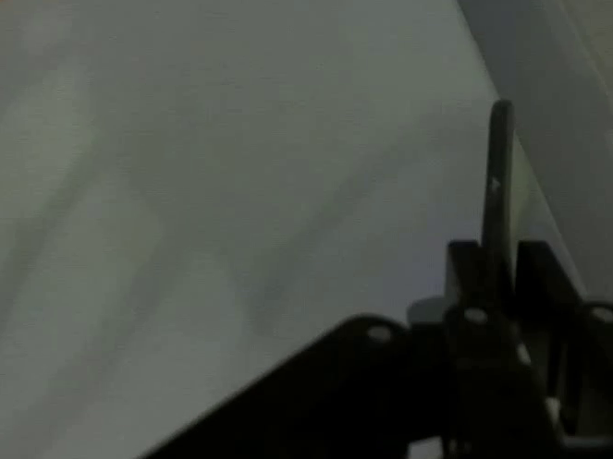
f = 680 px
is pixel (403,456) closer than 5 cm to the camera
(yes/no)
No.
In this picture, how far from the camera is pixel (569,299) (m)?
That's 0.133 m.
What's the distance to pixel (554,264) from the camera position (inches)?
Depth: 5.8 in.
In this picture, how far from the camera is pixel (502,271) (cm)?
Looks like 16.1 cm.
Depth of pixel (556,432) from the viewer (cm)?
Depth: 8.7 cm.
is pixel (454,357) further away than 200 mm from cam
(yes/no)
No.
